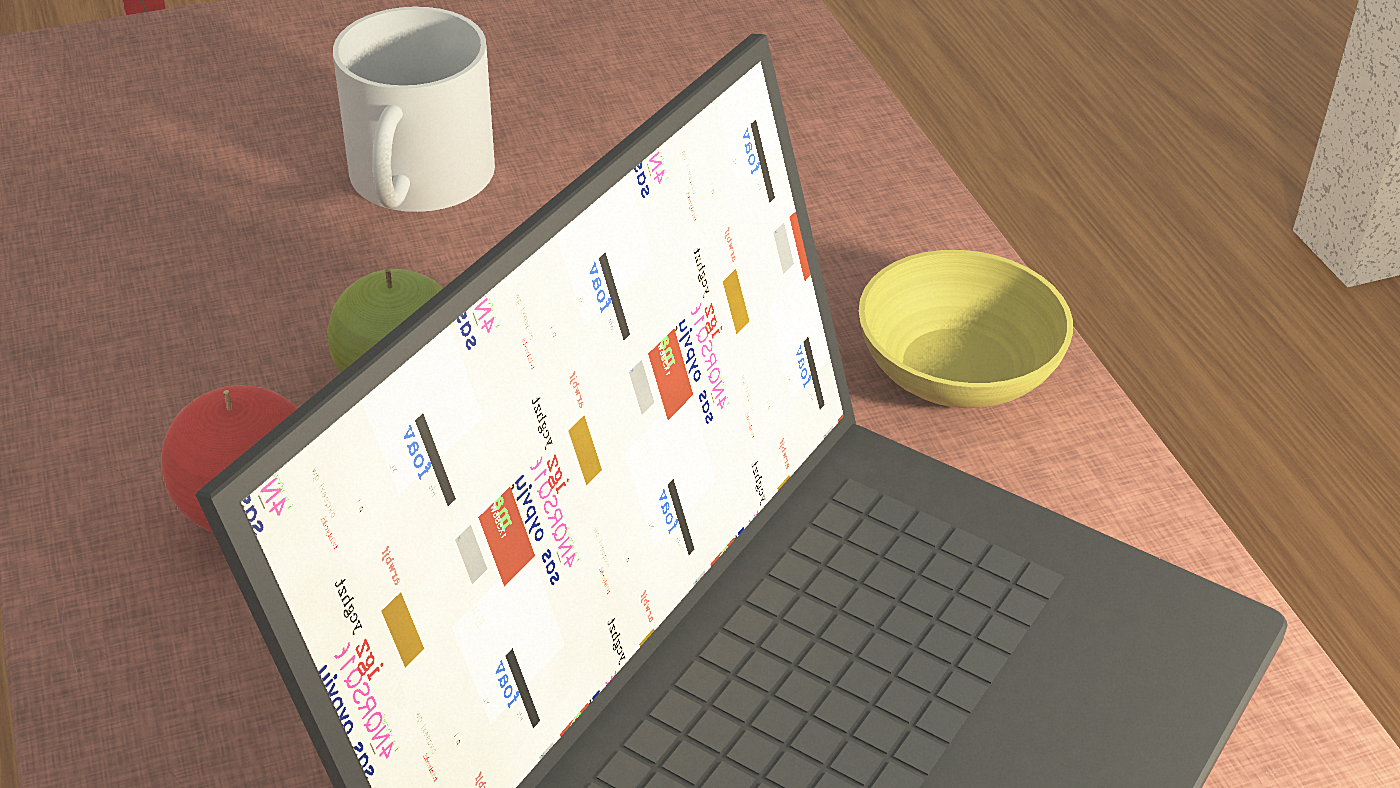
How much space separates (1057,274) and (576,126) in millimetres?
1295

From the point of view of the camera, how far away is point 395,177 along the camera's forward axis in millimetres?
1040

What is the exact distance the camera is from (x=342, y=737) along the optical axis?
662 millimetres

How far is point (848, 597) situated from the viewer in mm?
833

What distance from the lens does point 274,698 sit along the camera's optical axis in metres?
0.801

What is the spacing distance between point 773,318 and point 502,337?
0.595ft

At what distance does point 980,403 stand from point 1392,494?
1.284m

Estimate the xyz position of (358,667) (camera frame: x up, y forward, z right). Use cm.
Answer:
(-9.7, 66.3, -12.1)

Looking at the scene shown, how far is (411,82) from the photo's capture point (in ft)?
3.587

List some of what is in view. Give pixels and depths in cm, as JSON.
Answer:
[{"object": "mug", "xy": [420, 123], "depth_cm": 101.8}]

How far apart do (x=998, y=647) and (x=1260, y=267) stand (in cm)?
164.0

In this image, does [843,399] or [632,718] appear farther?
[843,399]

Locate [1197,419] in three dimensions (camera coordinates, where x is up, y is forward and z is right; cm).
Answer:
(-2.9, 212.0, 56.3)

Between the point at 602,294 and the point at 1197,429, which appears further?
the point at 1197,429

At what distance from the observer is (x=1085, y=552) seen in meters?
0.855

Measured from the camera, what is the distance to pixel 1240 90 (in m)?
2.621

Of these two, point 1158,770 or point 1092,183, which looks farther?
point 1092,183

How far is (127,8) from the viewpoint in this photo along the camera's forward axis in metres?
2.224
